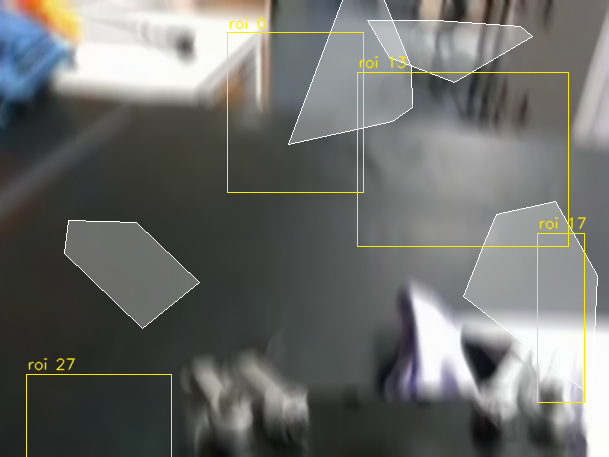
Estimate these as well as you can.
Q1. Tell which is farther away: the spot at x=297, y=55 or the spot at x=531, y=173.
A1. The spot at x=297, y=55.

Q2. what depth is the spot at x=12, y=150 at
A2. Roughly 0.45 m.

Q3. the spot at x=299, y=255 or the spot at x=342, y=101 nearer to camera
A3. The spot at x=299, y=255.

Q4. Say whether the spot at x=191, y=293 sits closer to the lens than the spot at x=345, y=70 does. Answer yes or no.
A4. Yes.

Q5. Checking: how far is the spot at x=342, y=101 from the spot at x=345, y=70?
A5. Roughly 0.70 m.

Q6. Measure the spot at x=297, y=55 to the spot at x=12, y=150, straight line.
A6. Roughly 3.77 m.

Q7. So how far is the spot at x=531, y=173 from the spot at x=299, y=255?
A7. Roughly 0.26 m.

